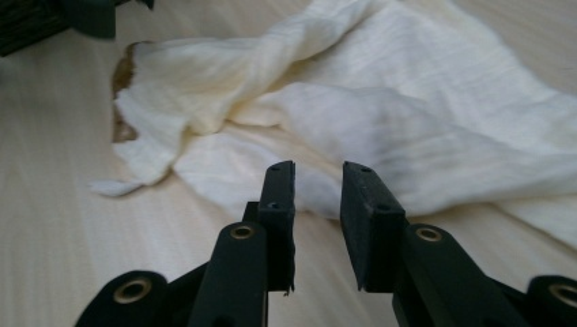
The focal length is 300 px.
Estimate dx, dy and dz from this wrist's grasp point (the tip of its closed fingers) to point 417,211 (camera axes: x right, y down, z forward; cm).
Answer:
(4.7, 1.4, 1.5)

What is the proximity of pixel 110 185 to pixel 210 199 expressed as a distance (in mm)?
64

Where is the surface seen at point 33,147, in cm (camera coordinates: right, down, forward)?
(-17.8, -1.1, 20.5)

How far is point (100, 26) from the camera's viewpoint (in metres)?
0.12

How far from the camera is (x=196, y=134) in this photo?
182 mm

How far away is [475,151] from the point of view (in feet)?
0.46

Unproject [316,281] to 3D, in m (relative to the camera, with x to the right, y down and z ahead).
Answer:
(0.013, 0.054, 0.134)

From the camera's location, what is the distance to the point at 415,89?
18.0 cm

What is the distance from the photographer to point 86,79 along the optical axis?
23.4 centimetres

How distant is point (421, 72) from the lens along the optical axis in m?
0.19

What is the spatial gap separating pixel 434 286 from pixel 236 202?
0.12 metres

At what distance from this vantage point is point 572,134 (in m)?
0.15

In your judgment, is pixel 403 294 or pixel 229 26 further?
pixel 229 26

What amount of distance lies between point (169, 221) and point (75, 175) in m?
0.08

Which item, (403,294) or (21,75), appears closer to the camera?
(403,294)

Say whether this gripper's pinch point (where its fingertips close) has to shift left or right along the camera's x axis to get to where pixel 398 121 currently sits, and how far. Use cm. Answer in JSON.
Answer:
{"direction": "right", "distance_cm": 4.3}

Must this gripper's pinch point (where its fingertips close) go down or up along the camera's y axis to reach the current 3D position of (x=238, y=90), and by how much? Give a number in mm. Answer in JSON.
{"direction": "up", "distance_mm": 50}

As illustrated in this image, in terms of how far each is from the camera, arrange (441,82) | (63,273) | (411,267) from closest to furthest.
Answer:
(411,267) < (63,273) < (441,82)

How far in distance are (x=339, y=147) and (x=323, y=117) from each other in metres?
0.02

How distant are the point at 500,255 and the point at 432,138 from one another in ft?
0.19

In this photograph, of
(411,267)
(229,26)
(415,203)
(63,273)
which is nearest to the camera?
(411,267)

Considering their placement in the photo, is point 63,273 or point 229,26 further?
point 229,26

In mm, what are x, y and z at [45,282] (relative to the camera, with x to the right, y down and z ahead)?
(-126, 62, 153)

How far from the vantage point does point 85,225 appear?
167mm

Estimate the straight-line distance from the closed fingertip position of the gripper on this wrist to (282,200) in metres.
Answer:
0.04

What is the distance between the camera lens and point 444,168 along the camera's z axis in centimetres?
14.0

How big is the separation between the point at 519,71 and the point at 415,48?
61mm
